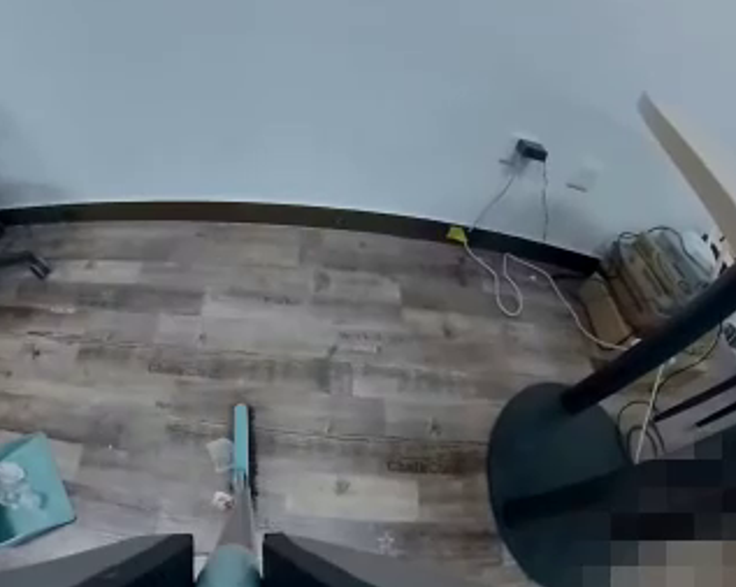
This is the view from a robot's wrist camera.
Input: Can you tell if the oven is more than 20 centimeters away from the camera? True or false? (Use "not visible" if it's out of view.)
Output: not visible
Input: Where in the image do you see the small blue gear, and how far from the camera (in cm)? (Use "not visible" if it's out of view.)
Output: not visible
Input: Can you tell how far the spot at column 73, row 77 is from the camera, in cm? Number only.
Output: 66.0
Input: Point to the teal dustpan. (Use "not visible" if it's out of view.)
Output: column 10, row 490
